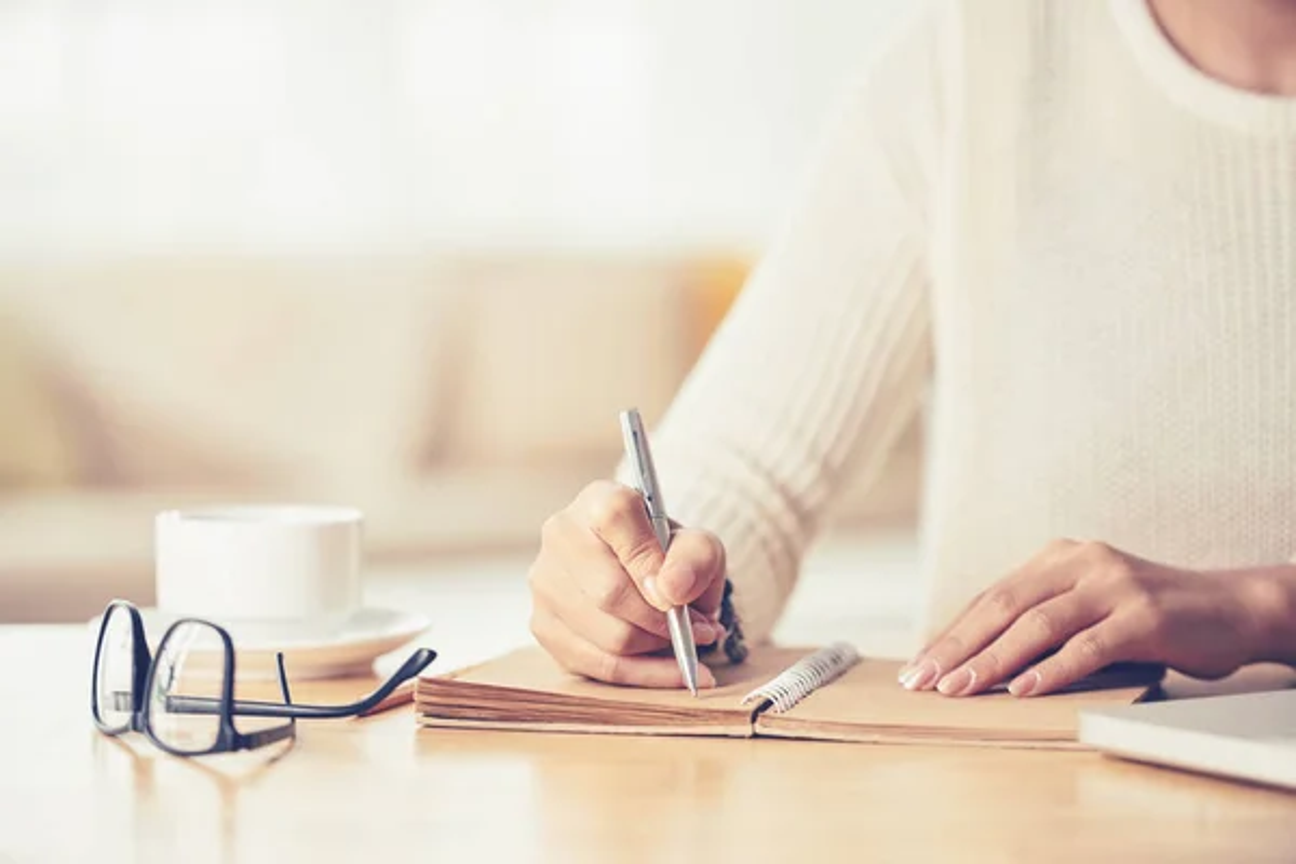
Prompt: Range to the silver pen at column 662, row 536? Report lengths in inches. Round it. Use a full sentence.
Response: From where the picture was taken, the silver pen at column 662, row 536 is about 50 in away.

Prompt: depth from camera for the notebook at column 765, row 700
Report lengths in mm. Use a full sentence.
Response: The camera sees the notebook at column 765, row 700 at a depth of 1202 mm.

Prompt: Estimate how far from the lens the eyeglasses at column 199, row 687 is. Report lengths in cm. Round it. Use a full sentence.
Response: The camera sees the eyeglasses at column 199, row 687 at a depth of 130 cm.

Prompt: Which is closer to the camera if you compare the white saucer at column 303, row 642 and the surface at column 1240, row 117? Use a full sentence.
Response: Of the two, the white saucer at column 303, row 642 and the surface at column 1240, row 117, the one nearest the camera is the white saucer at column 303, row 642.

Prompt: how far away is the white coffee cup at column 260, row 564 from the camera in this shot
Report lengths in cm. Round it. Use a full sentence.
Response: From where the picture was taken, the white coffee cup at column 260, row 564 is about 136 cm away.

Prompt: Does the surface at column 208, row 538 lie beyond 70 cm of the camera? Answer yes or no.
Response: Yes.

